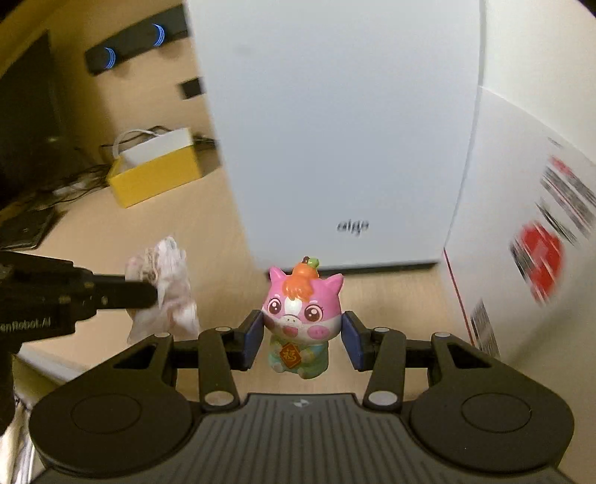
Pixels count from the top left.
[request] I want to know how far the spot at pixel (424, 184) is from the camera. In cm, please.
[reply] 23.8
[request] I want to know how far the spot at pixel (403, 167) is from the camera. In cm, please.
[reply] 22.8
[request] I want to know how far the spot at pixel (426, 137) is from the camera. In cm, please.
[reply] 20.6
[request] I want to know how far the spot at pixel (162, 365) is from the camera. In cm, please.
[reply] 6.8
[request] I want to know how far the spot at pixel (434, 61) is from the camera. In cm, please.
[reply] 15.9
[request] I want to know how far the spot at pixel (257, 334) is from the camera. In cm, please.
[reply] 11.4
